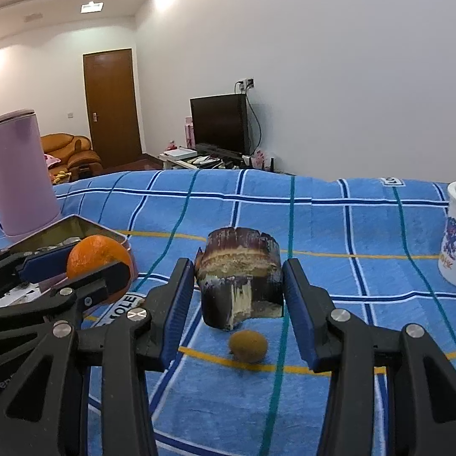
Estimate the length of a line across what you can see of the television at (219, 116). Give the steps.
Real size ≈ 41.8 cm
Edge pixels: (217, 95), (222, 148)
Size in the image = √((222 − 217)² + (148 − 95)²) = 53 px
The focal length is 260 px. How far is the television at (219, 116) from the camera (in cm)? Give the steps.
Distance = focal length × real size ÷ size in the image = 260 × 41.8 ÷ 53 = 205.1 cm
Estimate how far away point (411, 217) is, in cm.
28.6
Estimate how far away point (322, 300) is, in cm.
8.5
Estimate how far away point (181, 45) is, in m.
2.412
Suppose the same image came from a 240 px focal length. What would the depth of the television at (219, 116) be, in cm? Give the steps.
Distance = focal length × real size ÷ size in the image = 240 × 41.8 ÷ 53 = 189.3 cm
